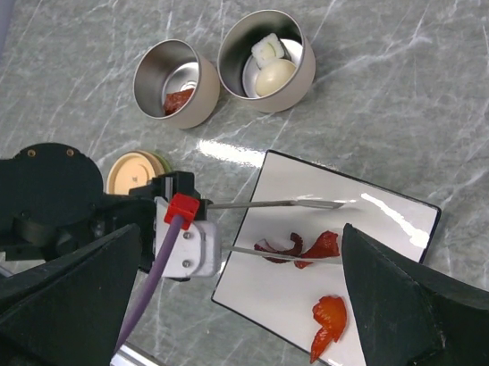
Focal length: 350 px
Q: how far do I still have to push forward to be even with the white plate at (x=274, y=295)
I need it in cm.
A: Roughly 10.0 cm.
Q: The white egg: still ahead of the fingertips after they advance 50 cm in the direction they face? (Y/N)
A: N.
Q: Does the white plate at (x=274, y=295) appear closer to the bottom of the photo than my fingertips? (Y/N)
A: Y.
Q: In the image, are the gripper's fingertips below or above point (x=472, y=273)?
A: Above.
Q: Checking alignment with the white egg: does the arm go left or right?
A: Right.
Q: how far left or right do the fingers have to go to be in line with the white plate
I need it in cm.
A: 3.2 cm right.
